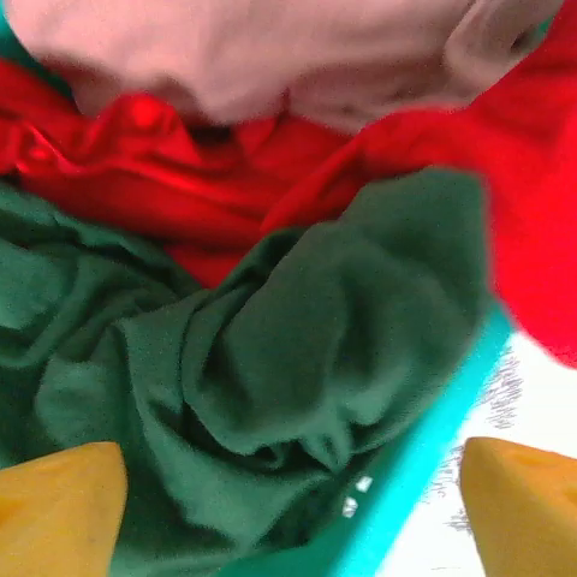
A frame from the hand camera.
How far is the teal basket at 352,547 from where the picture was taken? That's 0.153m.
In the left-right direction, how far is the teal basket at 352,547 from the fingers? Probably 0.021m right.
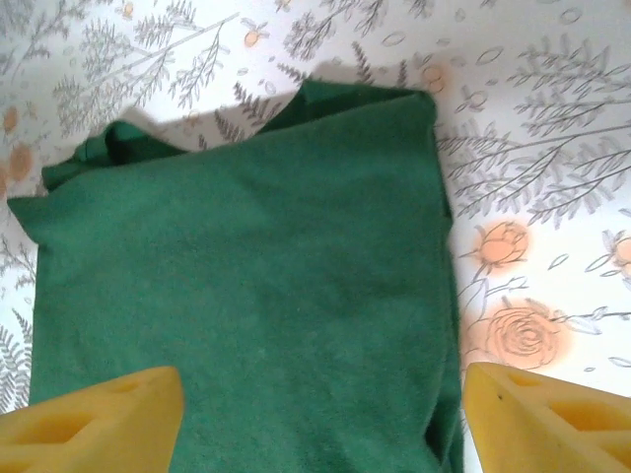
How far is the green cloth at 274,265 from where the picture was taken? That's 0.168m.
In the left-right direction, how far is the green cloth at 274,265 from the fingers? Probably 0.020m left.
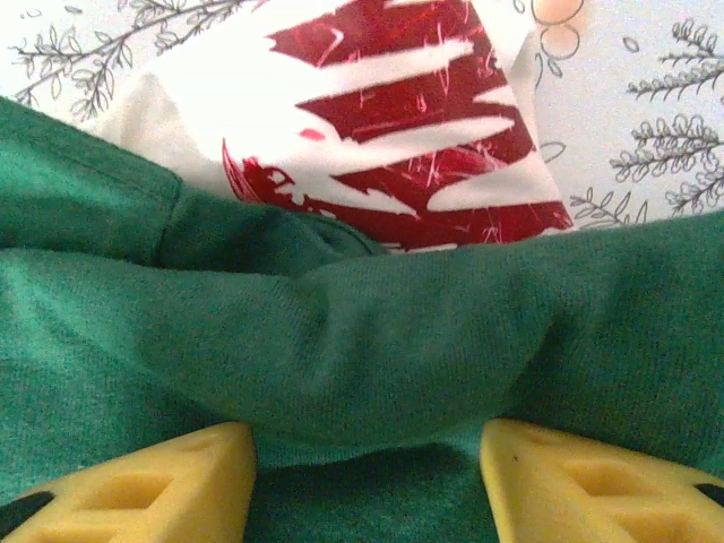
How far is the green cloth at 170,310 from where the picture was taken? That's 0.083m.
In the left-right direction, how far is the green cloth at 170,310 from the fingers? Probably 0.038m left.
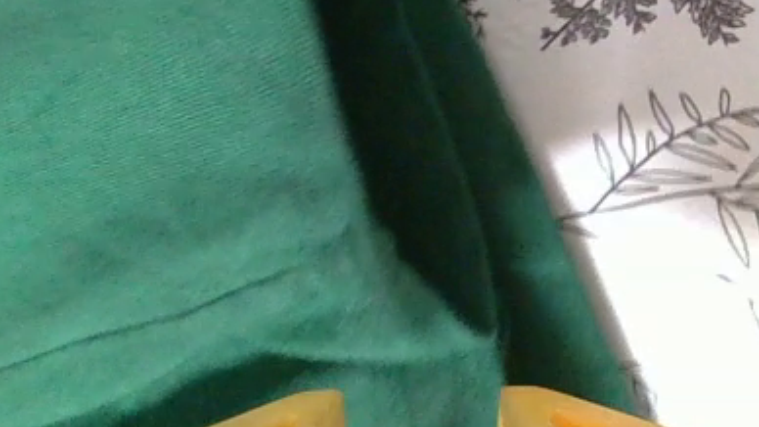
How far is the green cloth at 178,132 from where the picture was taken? That's 0.118m.
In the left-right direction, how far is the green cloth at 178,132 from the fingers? Probably 0.037m left.
